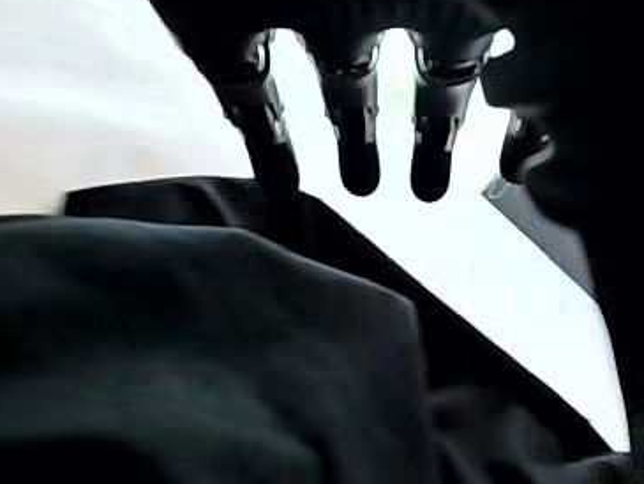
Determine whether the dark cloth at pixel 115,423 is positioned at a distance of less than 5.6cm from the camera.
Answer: No.
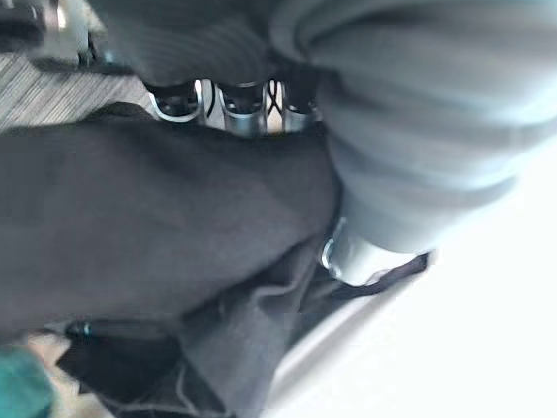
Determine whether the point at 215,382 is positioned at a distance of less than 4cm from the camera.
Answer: No.
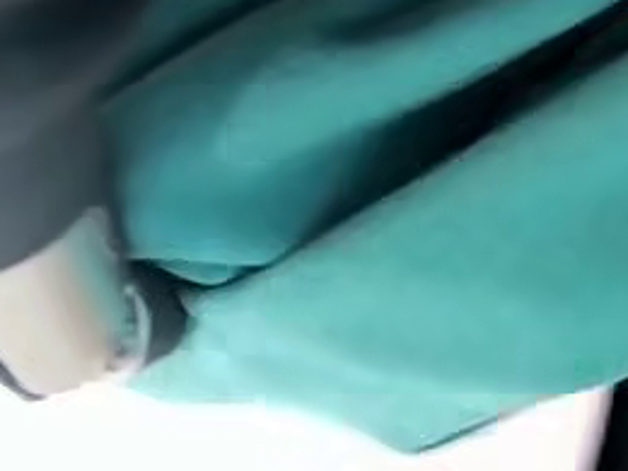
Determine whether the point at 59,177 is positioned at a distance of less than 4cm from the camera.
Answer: No.
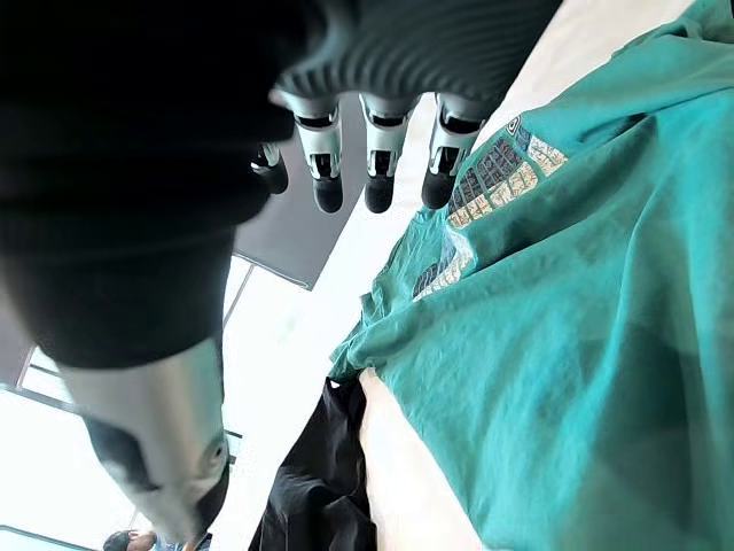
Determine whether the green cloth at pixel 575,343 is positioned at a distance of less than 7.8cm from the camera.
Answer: No.
